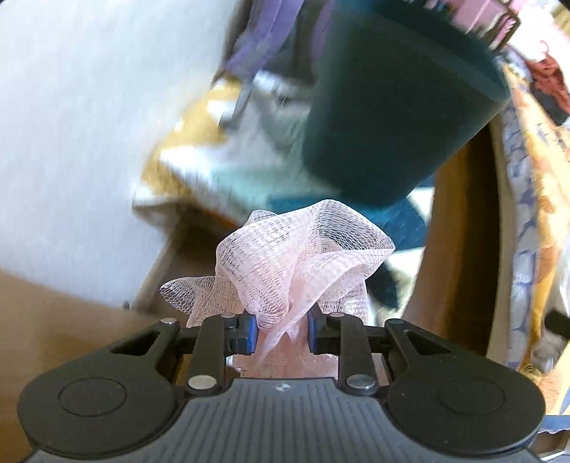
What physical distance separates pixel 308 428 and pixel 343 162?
36.0cm

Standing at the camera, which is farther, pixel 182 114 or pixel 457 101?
pixel 182 114

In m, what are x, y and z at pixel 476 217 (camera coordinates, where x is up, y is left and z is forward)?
(0.063, -0.812, 0.934)

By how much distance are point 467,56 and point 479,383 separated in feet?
0.81

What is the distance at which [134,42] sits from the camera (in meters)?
0.26

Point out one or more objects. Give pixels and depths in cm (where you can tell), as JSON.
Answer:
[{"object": "crumpled pink mesh net", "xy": [296, 258]}, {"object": "white wall", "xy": [86, 124], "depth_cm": 26.1}, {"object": "brown board", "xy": [50, 322]}]

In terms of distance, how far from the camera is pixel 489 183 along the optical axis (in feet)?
3.34

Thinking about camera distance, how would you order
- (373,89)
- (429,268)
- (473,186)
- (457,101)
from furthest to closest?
(473,186) → (429,268) → (373,89) → (457,101)

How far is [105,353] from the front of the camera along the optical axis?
6.1cm

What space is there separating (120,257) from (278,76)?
0.51 meters

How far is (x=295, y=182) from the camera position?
431 mm

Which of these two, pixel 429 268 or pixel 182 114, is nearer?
pixel 182 114

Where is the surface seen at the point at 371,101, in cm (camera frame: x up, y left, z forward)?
(14.1, -9.3, 25.7)

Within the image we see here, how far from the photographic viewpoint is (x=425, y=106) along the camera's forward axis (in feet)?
0.74

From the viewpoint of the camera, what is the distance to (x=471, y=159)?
3.472ft

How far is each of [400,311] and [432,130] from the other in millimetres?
302

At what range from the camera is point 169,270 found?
726 mm

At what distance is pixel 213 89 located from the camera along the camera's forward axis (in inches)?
19.34
